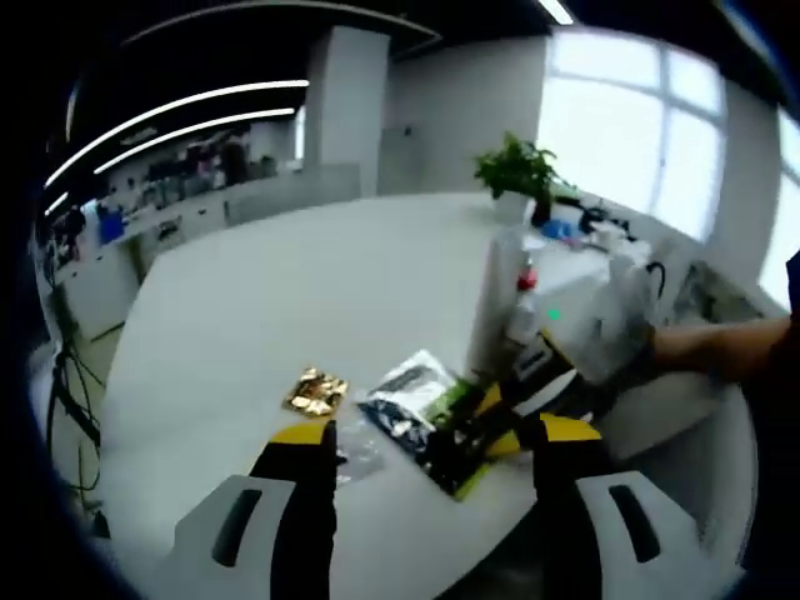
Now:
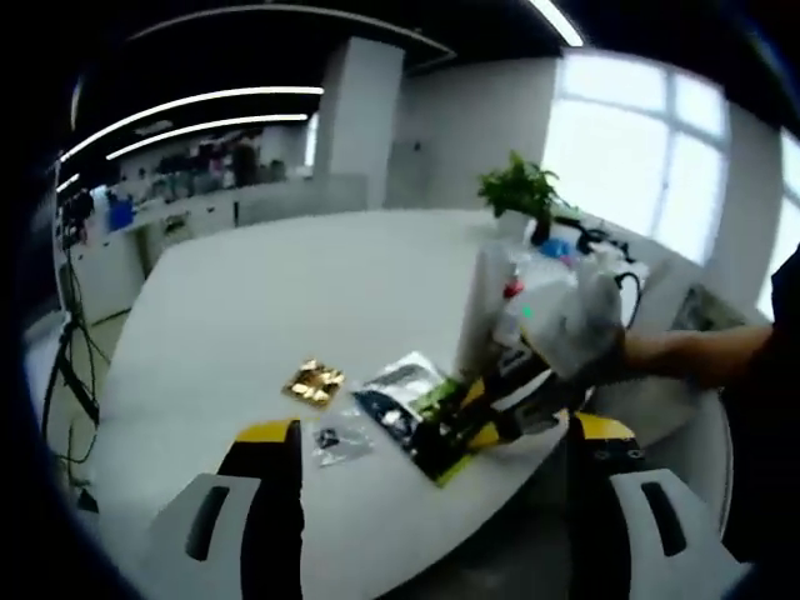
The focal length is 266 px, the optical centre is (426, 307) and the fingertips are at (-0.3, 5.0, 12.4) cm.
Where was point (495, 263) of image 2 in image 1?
[508, 253]
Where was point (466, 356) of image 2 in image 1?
[479, 355]
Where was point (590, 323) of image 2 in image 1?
[628, 326]
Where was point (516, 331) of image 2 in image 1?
[534, 328]
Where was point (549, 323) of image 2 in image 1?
[580, 326]
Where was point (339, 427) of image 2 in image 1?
[346, 443]
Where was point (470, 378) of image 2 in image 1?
[485, 379]
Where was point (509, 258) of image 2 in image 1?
[522, 246]
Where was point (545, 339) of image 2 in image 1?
[576, 345]
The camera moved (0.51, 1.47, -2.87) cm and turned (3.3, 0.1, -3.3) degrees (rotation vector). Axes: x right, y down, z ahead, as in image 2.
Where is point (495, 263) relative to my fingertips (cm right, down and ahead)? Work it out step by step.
Same point in image 1: (508, 253)
Lens distortion: too large to triangulate
Depth ≈ 24.4 cm
Right of the camera ≈ 6.6 cm
Down from the camera ≈ -4.2 cm
From the fingertips = (right, down, depth) − fingertips = (6.6, -4.2, 24.4) − (-0.3, 5.0, 12.4) = (6.9, -9.2, 12.0) cm
Between the fingers? no
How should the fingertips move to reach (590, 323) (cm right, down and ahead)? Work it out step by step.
Same point in image 1: (628, 326)
Lens distortion: too large to triangulate
Depth ≈ 13.8 cm
Right of the camera ≈ 9.9 cm
Down from the camera ≈ 0.9 cm
From the fingertips = (right, down, depth) − fingertips = (9.9, 0.9, 13.8) − (-0.3, 5.0, 12.4) = (10.2, -4.1, 1.4) cm
Between the fingers? no
